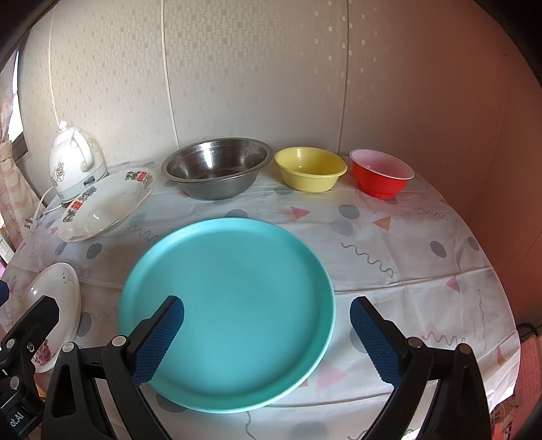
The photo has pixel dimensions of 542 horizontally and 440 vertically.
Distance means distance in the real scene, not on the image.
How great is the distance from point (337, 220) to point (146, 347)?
252mm

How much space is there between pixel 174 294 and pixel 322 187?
242 mm

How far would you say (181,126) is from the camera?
405mm

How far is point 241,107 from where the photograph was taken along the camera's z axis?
391 millimetres

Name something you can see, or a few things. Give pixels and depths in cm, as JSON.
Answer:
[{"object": "teal plate", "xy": [230, 288], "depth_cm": 19.2}, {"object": "steel bowl", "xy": [217, 169], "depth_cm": 35.5}, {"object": "bench", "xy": [390, 244], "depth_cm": 23.1}]

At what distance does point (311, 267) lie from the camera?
202 millimetres

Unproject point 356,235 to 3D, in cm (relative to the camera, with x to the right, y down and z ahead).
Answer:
(11.2, -0.2, 24.2)

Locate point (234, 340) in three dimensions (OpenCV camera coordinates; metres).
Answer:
(-0.026, 0.085, 0.155)

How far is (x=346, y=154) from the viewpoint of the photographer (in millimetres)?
478

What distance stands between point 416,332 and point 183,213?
317 mm

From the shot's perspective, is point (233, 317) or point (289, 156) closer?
point (233, 317)

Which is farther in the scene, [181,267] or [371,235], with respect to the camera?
[371,235]

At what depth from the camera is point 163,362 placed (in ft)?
0.443

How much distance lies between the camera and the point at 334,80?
0.347 meters

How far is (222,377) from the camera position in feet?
0.430

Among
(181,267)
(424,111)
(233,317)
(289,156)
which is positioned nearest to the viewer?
(233,317)

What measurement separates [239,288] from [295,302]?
5.4 cm

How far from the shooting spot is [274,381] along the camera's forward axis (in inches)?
5.09
